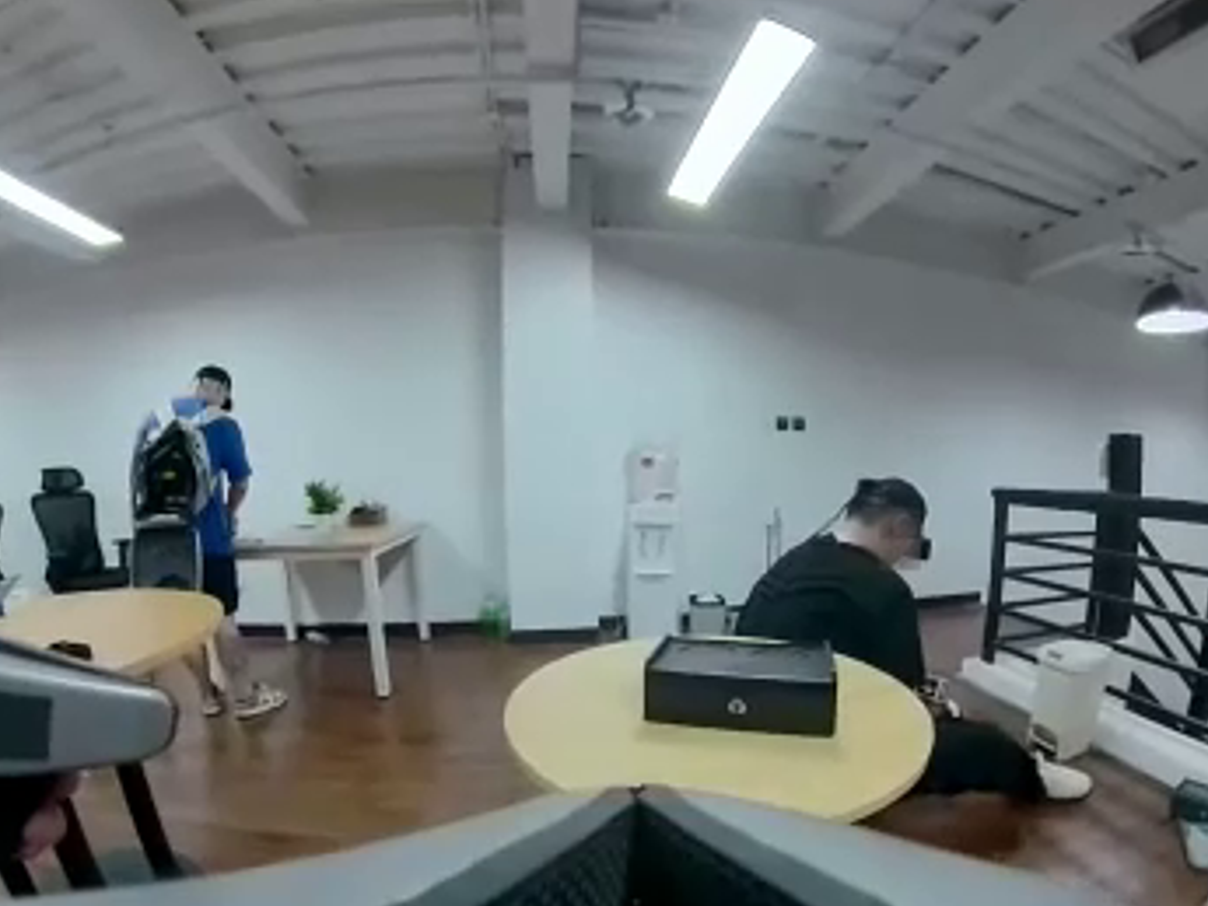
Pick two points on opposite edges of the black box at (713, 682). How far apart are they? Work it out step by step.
Actual span ~ 23.1 cm
Edge pixels: (646, 677), (835, 693)
Span in the image = sqrt((835 - 646)**2 + (693 - 677)**2) = 190 px
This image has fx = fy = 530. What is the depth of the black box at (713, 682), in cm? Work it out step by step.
Distance = focal length * actual span / span in the image = 530 * 23.1 / 190 = 64.4 cm
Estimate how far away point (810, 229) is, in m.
3.210
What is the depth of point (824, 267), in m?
3.279
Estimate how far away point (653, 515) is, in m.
3.060
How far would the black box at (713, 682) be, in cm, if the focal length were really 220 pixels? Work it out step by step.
Distance = focal length * actual span / span in the image = 220 * 23.1 / 190 = 26.7 cm
